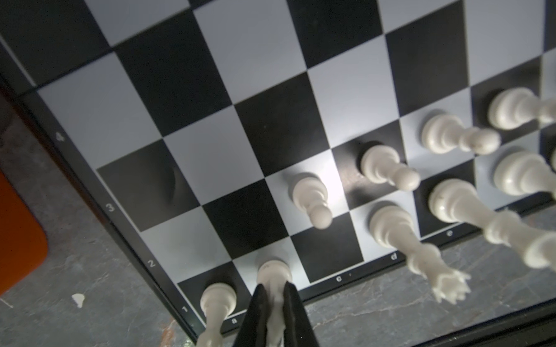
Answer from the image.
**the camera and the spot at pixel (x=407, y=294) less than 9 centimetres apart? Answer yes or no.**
No.

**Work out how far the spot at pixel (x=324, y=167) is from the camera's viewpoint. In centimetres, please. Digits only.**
9.4

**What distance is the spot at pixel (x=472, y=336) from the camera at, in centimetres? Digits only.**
16.4

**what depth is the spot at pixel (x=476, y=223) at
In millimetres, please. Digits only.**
86

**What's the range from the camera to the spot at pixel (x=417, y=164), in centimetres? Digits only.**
9.7

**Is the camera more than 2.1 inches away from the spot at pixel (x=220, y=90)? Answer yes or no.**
Yes.

